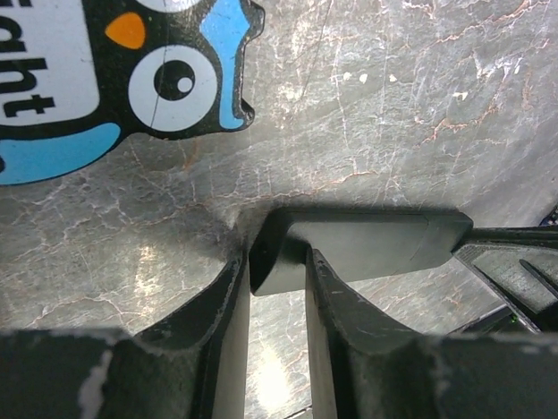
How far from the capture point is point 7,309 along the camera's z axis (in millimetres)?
110

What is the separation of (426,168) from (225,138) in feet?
0.356

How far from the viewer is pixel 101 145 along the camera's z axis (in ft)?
0.243

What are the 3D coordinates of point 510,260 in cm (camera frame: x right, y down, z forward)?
(13.3, 2.9, 21.9)

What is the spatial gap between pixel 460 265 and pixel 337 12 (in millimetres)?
255

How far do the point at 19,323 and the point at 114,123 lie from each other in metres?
0.081

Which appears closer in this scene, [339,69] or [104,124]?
[104,124]

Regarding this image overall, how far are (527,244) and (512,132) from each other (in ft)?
0.209

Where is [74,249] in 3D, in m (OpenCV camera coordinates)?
(-0.057, 0.011, 0.109)

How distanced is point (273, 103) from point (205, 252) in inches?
2.28

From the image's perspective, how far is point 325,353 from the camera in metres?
0.084

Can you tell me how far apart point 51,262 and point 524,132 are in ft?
0.757

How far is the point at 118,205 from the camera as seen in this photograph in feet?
0.351

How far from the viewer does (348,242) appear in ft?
0.537

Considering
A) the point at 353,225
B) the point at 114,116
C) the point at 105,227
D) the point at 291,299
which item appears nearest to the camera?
the point at 114,116

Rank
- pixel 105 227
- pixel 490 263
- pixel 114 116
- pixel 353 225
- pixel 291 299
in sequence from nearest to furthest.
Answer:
pixel 114 116 → pixel 105 227 → pixel 353 225 → pixel 291 299 → pixel 490 263

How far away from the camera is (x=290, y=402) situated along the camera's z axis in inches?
11.96

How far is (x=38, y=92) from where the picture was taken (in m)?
0.063

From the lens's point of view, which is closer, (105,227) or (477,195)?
(105,227)

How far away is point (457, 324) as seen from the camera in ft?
1.454

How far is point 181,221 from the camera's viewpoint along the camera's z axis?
0.403ft

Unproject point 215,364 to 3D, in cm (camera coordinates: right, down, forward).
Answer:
(-1.1, 2.7, 6.7)
